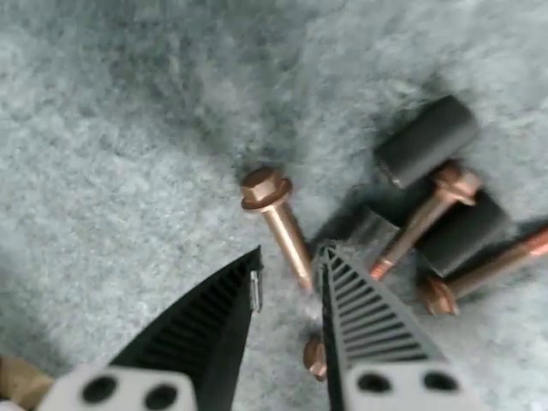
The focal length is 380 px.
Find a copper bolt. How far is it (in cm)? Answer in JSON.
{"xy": [314, 348], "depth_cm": 16.3}
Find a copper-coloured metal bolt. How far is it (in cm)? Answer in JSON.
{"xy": [457, 184], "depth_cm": 13.3}
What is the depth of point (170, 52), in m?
0.127
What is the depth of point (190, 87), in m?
0.131
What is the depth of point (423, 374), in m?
0.066
